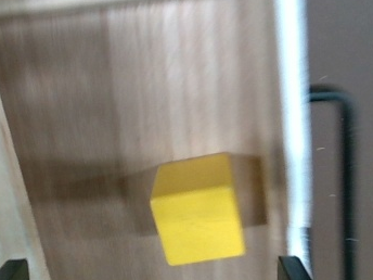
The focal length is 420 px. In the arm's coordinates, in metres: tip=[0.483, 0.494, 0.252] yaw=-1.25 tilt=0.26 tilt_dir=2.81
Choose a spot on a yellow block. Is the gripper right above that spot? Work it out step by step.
Yellow block: at (197, 209)
Where the gripper would land: (193, 142)
Error right in the image ≈ 0.008 m
Error up in the image ≈ -0.026 m
Image right, in the arm's axes = (cos(yaw), sin(yaw)) = (cos(-1.25), sin(-1.25)) = (0.315, -0.949)
Image up, in the arm's axes = (-sin(yaw), cos(yaw)) = (0.949, 0.315)
Move = error right × image right + error up × image up = 0.008 × (0.315, -0.949) + (-0.026) × (0.949, 0.315) = (-0.022, -0.016) m
New position = tip + move = (0.483, 0.494) + (-0.022, -0.016) = (0.461, 0.478) m
Distance to move = √((-0.022)² + (-0.016)²) = 0.027 m
Lined up (within 0.02 m)? 0.027 ≥ 0.02, so no
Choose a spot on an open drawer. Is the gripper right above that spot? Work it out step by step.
Open drawer: at (157, 65)
Where the gripper would land: (193, 142)
Error right in the image ≈ -0.023 m
Error up in the image ≈ 0.052 m
Image right, in the arm's axes = (cos(yaw), sin(yaw)) = (cos(-1.25), sin(-1.25)) = (0.315, -0.949)
Image up, in the arm's axes = (-sin(yaw), cos(yaw)) = (0.949, 0.315)
Move = error right × image right + error up × image up = -0.023 × (0.315, -0.949) + 0.052 × (0.949, 0.315) = (0.042, 0.038) m
New position = tip + move = (0.483, 0.494) + (0.042, 0.038) = (0.525, 0.532) m
Distance to move = √(0.042² + 0.038²) = 0.057 m
Lined up (within 0.02 m)? 0.057 ≥ 0.02, so no
